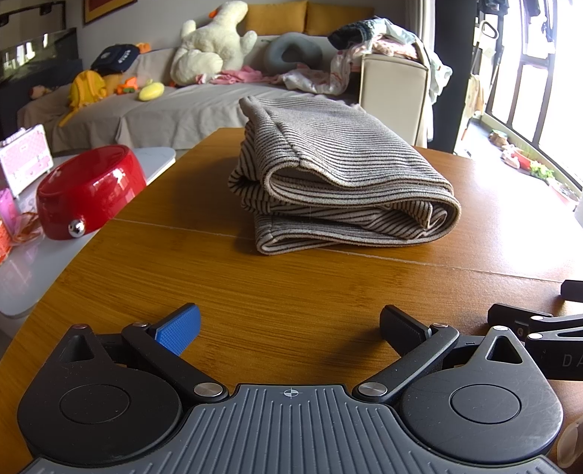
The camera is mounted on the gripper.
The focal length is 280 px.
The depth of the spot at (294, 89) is 41.6 in.
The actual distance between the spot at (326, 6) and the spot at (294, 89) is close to 31.6 in.
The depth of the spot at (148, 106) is 43.4 in.
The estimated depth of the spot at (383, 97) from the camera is 33.8 in.
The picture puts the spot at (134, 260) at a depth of 7.4 in.
